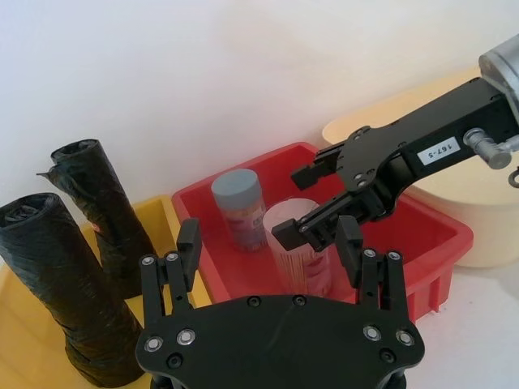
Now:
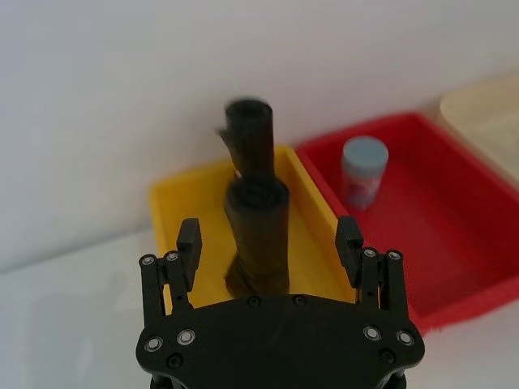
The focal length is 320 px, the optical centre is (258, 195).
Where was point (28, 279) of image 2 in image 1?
out of view
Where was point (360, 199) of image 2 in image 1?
[244, 237]
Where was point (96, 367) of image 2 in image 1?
out of view
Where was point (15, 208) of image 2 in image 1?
out of view
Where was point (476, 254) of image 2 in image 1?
hidden
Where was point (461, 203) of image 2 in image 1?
hidden
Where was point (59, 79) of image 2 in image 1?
out of view
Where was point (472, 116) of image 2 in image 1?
hidden
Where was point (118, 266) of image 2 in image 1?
out of view
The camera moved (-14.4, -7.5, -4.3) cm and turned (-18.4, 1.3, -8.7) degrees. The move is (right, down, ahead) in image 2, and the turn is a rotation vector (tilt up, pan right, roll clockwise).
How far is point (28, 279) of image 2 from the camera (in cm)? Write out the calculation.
Same point in image 1: out of view, so can't triangulate
Depth by eye ≈ 37.3 cm
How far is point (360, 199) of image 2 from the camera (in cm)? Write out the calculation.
Same point in image 1: (244, 237)
Lens distortion: small
Without the rotation = (244, 237) rotated by (18.4, -1.3, 8.7) degrees = (238, 130)
Shift in x = 238 - 360 = -122 px
Pixels from centre = 238 - 258 = -20 px
Depth = (focal length * move right - pixels from centre * move ahead) / shift = (320 * (-14.4) - (-20) * (-4.3)) / (-122) = (-4608 - 86) / (-122) = -4694 / (-122) = 38.5 cm
